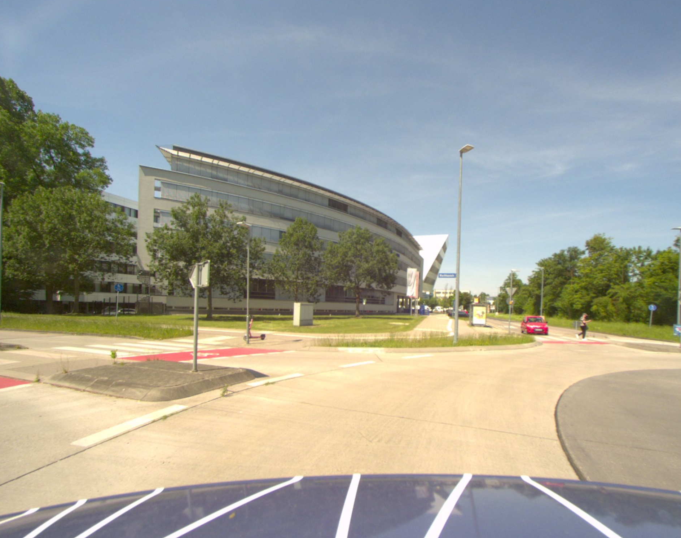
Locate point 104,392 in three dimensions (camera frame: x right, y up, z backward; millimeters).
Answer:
(-4175, -2217, -5834)

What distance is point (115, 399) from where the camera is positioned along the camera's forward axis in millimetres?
5573

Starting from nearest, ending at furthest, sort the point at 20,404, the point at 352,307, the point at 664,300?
the point at 20,404
the point at 664,300
the point at 352,307

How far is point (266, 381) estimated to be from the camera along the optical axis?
737 cm

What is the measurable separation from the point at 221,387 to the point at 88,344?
38.4 ft

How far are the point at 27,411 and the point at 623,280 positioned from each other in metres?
70.0

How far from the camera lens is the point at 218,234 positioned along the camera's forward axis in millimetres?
30948

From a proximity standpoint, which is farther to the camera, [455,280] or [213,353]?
[455,280]

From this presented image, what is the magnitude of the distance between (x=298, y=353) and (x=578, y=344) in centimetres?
1805

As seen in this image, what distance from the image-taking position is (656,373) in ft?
30.1

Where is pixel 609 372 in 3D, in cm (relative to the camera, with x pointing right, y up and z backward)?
(825, -314, -929)

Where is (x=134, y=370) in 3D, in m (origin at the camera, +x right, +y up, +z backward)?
(-4.77, -2.38, -7.67)

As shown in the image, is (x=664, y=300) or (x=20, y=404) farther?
(x=664, y=300)

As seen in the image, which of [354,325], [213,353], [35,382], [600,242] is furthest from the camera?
[600,242]

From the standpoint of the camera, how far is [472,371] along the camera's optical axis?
938 cm

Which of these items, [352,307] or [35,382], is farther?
[352,307]

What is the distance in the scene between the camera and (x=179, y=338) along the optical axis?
16498mm

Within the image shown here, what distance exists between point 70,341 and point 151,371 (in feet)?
37.0

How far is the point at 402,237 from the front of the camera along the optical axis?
234 ft

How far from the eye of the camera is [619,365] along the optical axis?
10906mm

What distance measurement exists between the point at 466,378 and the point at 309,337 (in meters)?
10.7

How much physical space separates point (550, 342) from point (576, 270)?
2634 inches

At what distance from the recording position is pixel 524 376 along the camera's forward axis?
27.8ft
